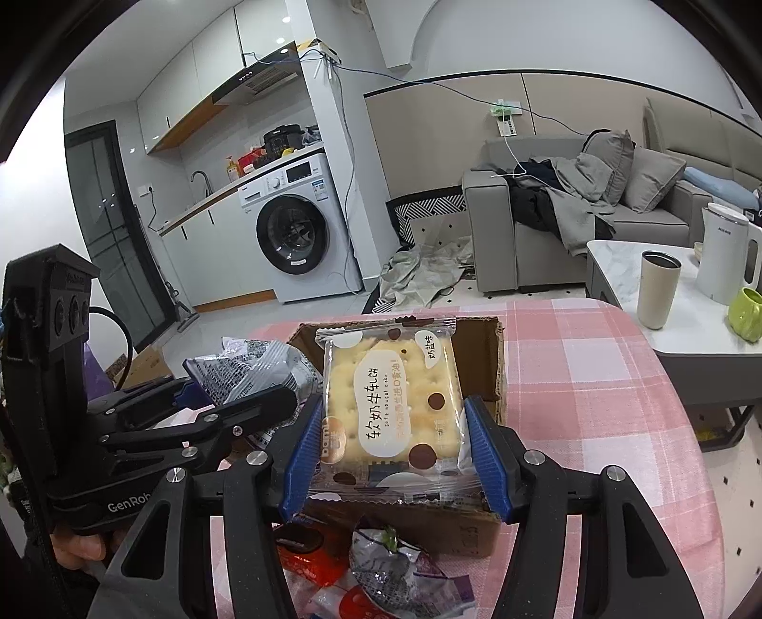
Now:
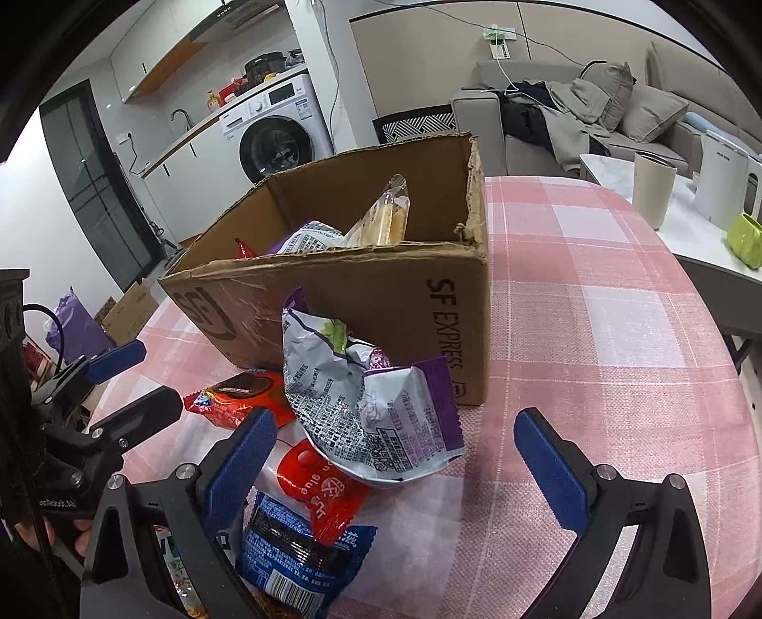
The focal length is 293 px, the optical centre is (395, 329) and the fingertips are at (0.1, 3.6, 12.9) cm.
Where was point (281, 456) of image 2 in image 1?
[340, 598]
